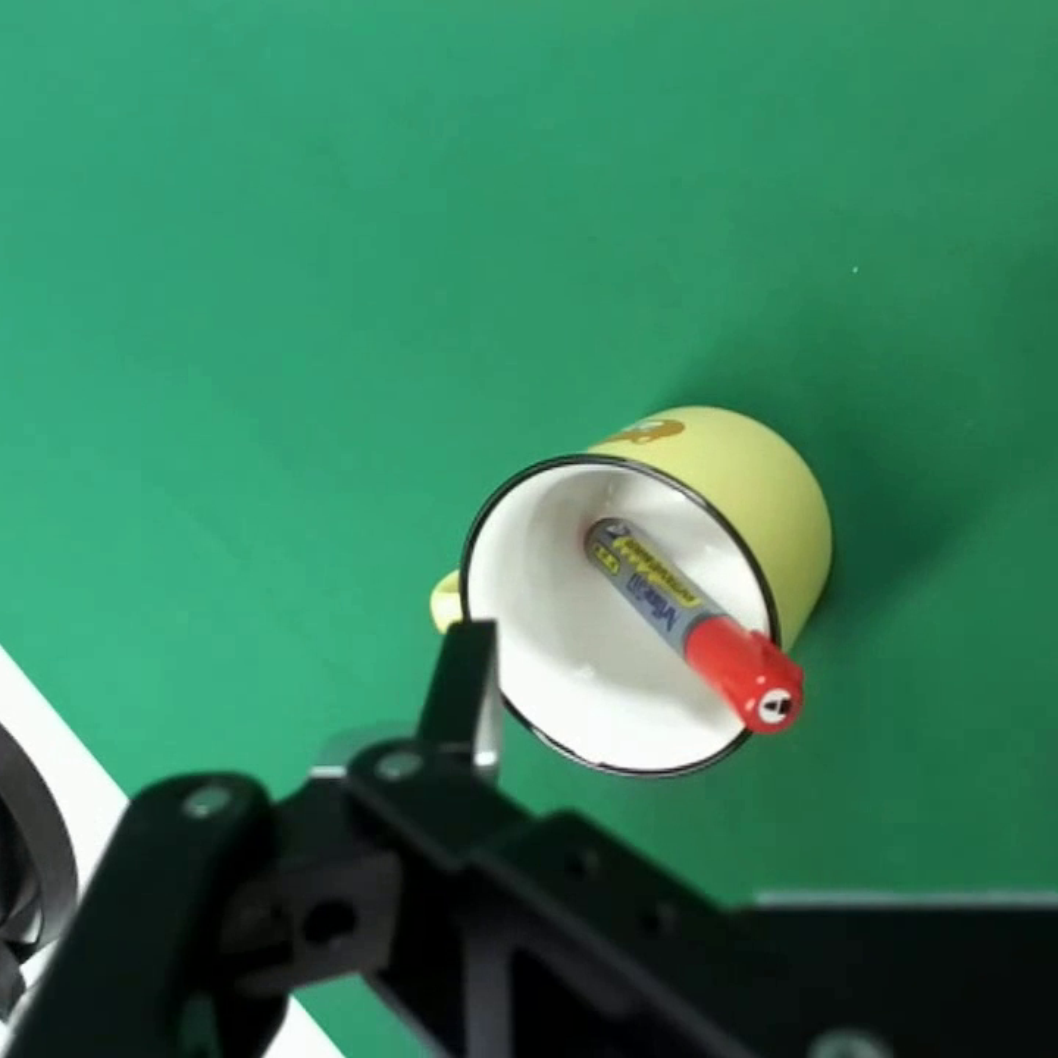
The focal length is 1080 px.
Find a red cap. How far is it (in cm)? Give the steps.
Location: (735, 656)
Opposite edges: (722, 695), (774, 644)
Span in the image = √((774 - 722)² + (695 - 644)²) = 73 px
True span ≈ 1.8 cm
Distance = focal length × true span / span in the image = 1080 × 1.8 / 73 = 26.6 cm
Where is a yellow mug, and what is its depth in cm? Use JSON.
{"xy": [695, 472], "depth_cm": 28.8}
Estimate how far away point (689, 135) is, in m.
0.332
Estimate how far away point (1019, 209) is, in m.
0.300
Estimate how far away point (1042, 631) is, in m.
0.336
